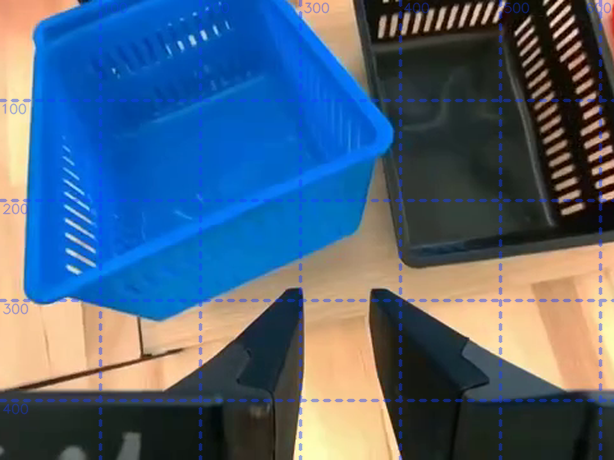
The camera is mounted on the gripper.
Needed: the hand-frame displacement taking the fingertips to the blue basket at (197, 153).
That's 2.9 inches to the left, 0.5 inches up and 6.1 inches forward.

